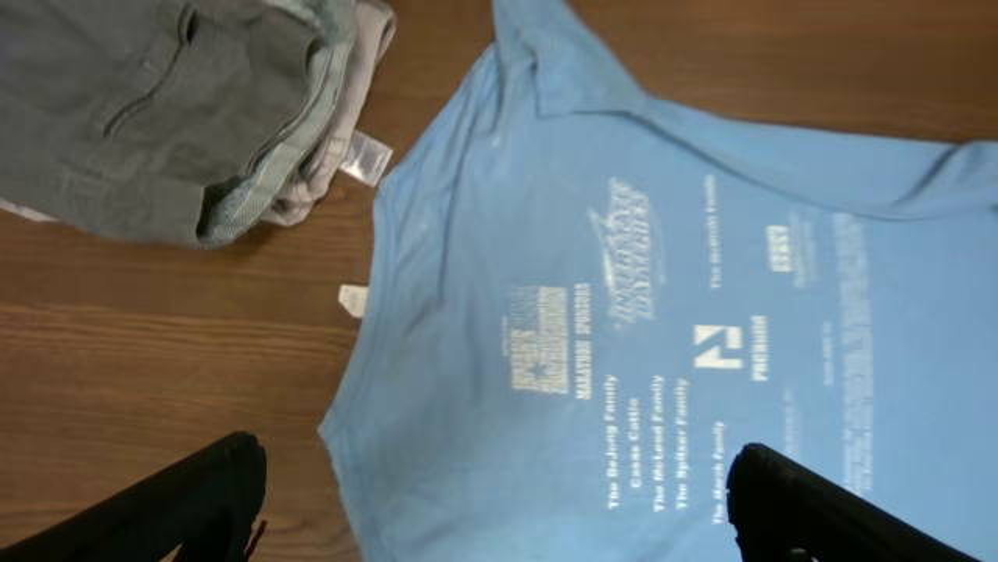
How far forward of the tool tip is the small white tag at <353, 298>, along the tool axis? I need it in inches. Use a full sentence. Answer: Projected onto the approach axis, the distance from the fingertips to the small white tag at <353, 298> comes to 12.4 inches.
Would the gripper have to move left or right to meet the small white tag at <353, 298>? Use a full sentence. Answer: Relative to the end effector, the small white tag at <353, 298> falls on the left.
